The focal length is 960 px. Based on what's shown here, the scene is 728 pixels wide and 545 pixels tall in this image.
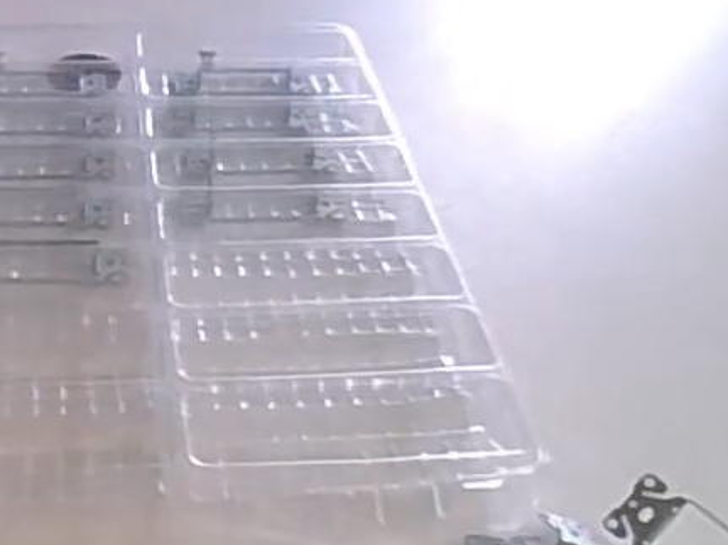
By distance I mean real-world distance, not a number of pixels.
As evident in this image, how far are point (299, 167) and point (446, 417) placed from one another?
22.1cm

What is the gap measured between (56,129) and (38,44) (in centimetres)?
9.3

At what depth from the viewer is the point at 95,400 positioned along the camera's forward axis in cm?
46.5

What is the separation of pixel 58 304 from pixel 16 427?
0.093 metres

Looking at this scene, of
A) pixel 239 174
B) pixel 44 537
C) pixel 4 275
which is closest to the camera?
pixel 44 537

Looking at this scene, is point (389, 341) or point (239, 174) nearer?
point (389, 341)

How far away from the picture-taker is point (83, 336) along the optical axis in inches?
19.89

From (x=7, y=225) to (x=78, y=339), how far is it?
4.22 inches

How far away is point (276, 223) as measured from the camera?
0.608 m

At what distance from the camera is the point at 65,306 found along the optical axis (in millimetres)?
521

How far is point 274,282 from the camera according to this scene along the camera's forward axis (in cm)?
56.9

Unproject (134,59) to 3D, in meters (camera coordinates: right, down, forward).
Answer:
(-0.174, -0.160, 0.703)

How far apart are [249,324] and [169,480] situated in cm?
11.4

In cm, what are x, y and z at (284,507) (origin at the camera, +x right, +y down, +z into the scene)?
(-3.8, 10.9, 44.4)

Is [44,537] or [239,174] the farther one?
[239,174]

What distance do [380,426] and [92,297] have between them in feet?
0.579

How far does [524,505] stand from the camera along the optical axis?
0.475 metres

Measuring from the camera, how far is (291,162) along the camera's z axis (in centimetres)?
64.8

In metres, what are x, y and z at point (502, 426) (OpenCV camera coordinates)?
(0.066, 0.078, 0.503)

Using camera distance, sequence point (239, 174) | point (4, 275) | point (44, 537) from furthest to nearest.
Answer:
point (239, 174) > point (4, 275) > point (44, 537)

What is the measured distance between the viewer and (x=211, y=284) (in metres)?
0.558

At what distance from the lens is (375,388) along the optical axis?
19.75 inches
